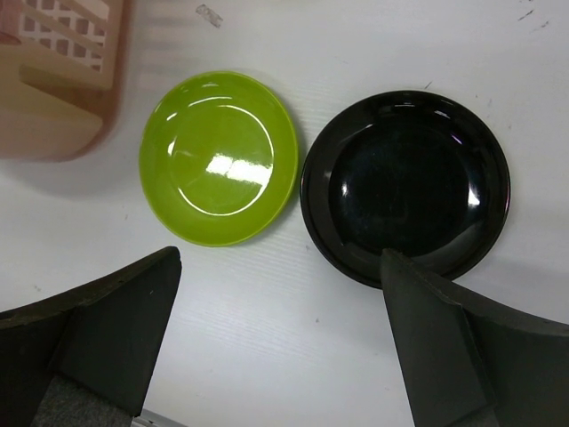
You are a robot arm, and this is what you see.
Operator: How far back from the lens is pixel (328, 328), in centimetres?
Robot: 29.2 cm
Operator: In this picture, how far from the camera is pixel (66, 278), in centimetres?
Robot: 36.5 cm
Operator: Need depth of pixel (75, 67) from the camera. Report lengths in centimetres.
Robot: 27.8 cm
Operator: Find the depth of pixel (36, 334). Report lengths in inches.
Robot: 2.6 in
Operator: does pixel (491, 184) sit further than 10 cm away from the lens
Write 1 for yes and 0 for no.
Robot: 1
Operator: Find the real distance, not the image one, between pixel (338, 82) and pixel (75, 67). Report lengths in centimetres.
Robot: 21.3 cm
